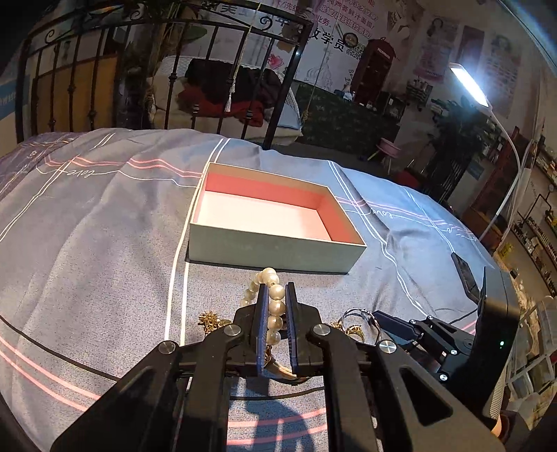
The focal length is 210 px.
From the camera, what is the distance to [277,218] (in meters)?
0.318

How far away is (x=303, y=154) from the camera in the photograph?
211.5cm

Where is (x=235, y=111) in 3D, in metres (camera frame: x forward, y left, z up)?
(1.212, 0.276, 0.802)

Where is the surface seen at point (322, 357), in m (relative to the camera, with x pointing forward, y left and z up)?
(0.068, -0.016, -0.045)

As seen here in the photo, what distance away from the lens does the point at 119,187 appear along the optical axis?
247 millimetres

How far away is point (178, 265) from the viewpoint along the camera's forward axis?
19.4 cm

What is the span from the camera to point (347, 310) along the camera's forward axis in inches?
8.50

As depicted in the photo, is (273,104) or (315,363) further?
(273,104)

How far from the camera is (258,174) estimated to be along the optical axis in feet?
1.034

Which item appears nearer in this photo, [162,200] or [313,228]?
[162,200]

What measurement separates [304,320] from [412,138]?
3.506 metres

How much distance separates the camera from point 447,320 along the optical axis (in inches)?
9.48

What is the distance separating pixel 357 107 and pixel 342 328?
288.7cm

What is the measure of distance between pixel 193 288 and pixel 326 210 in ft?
0.788

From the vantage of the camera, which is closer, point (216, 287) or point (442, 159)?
point (216, 287)

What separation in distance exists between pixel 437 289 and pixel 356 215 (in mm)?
214

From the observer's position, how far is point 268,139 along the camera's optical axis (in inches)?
35.50

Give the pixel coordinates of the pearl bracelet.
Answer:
(275, 306)
